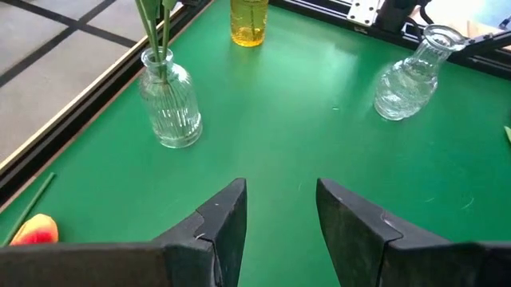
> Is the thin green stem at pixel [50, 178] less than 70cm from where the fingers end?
Yes
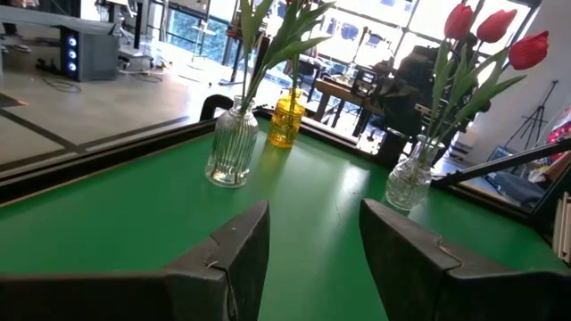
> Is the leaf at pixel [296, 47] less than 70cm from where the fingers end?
Yes
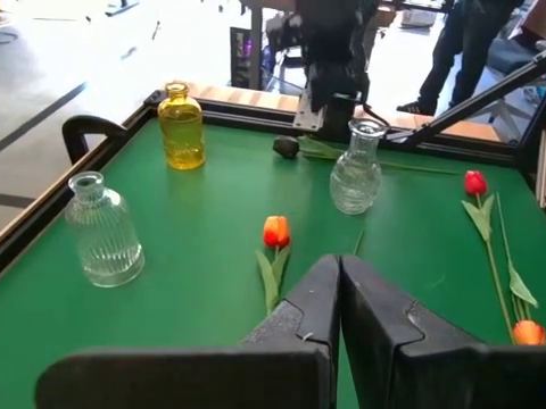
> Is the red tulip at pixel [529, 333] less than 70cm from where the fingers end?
Yes
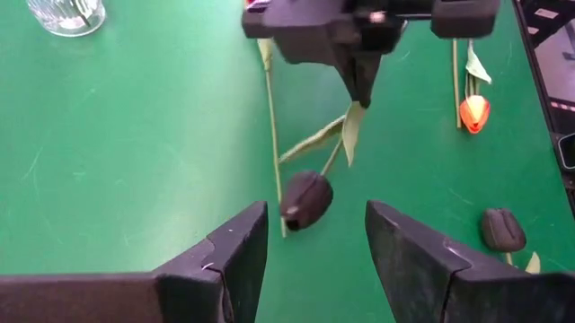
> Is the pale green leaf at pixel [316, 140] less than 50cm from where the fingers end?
Yes
